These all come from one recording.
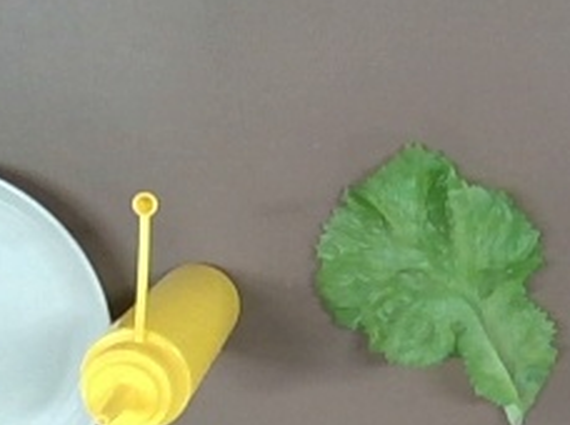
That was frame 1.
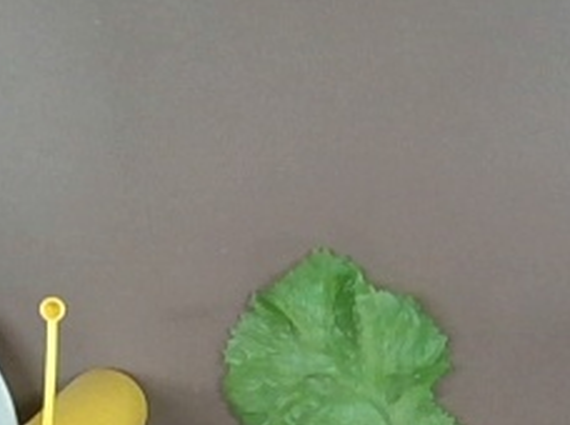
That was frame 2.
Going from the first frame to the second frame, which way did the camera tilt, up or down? up
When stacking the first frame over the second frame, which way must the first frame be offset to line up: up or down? down
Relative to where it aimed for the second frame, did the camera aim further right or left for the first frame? left
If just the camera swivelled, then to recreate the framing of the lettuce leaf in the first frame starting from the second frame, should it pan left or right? left
